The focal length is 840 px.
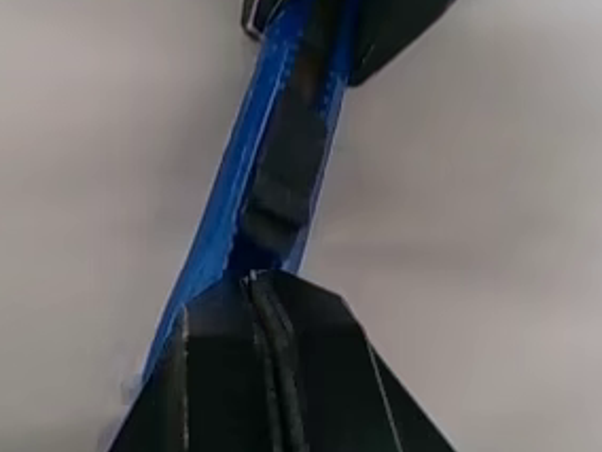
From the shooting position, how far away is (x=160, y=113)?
117 millimetres

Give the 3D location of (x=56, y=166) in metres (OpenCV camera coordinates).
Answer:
(-0.033, -0.008, 0.109)

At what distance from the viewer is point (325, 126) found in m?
0.13

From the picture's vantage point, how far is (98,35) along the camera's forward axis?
118 millimetres

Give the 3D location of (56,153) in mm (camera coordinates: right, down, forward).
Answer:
(-33, -10, 109)

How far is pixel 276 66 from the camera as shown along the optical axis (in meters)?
0.13

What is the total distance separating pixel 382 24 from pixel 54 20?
0.05m

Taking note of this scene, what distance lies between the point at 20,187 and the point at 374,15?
62 millimetres

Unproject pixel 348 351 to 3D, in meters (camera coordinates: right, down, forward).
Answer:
(0.004, 0.011, 0.075)

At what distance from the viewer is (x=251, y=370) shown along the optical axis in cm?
7.3

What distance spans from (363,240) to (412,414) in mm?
56

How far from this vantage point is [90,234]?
107 mm

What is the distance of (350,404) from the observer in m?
0.07

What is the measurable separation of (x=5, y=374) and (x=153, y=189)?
0.03 meters

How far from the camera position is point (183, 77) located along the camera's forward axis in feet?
0.39

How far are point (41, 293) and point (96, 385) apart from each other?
0.01 meters

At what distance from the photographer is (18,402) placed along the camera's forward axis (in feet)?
0.32

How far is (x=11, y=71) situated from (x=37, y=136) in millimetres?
10
